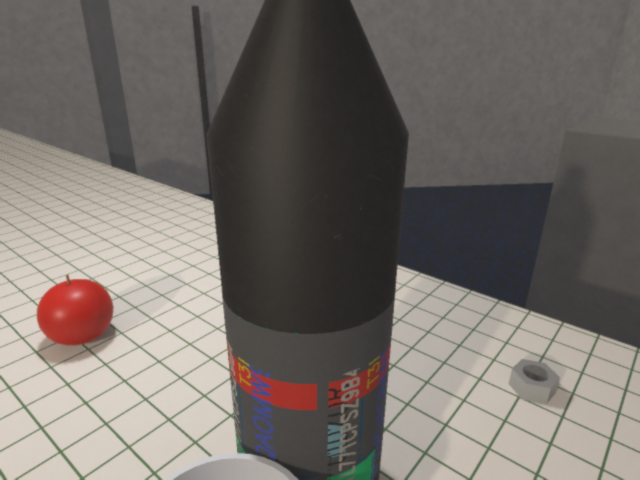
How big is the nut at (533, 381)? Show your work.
Physical span ~ 3.4 cm
Edges: (530, 400), (537, 362)
Span in pixels = sqrt((537 - 530)**2 + (400 - 362)**2) = 39 px
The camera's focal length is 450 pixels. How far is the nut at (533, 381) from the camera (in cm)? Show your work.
Distance from the camera = focal length * physical span / span in pixels = 450 * 3.4 / 39 = 39.2 cm
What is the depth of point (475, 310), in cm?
49.0
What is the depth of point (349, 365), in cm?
20.4
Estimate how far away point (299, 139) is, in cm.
16.0
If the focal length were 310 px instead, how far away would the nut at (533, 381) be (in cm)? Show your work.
Distance from the camera = focal length * physical span / span in pixels = 310 * 3.4 / 39 = 27.0 cm
